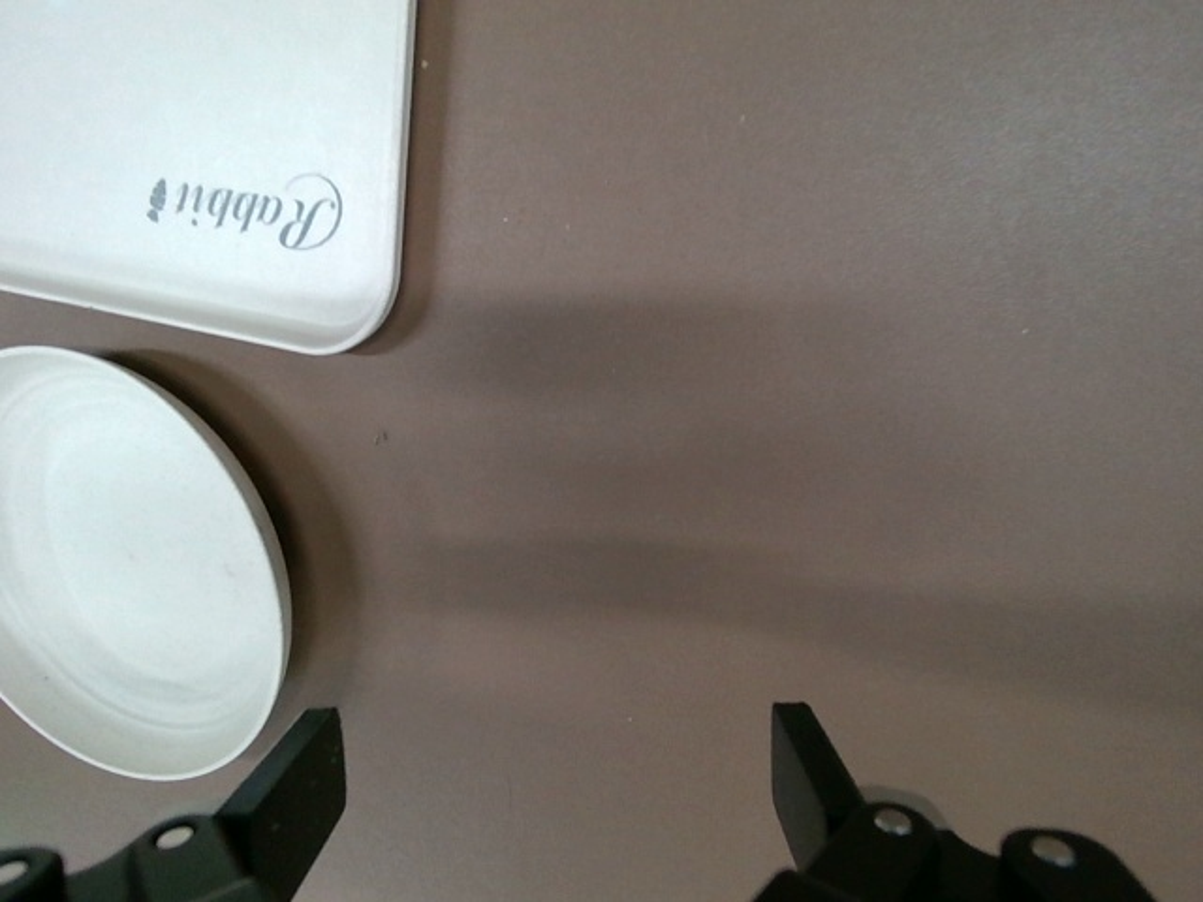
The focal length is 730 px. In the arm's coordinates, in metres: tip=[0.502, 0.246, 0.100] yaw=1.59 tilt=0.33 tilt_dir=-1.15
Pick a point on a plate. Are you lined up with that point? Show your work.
Plate: at (147, 621)
Spot straight below the gripper: (658, 556)
Gap right in the image ≈ -0.242 m
Gap up in the image ≈ -0.057 m
Image right, in the arm's axes = (cos(yaw), sin(yaw)) = (cos(1.59), sin(1.59)) = (-0.019, 1.000)
Image up, in the arm's axes = (-sin(yaw), cos(yaw)) = (-1.000, -0.019)
Move = gap right × image right + gap up × image up = -0.242 × (-0.019, 1.000) + (-0.057) × (-1.000, -0.019) = (0.062, -0.241) m
Goal = tip + move = (0.502, 0.246) + (0.062, -0.241) = (0.564, 0.005) m
Length of the move = √(0.062² + (-0.241)²) = 0.249 m
Lined up (within 0.02 m)? 0.249 ≥ 0.02, so no
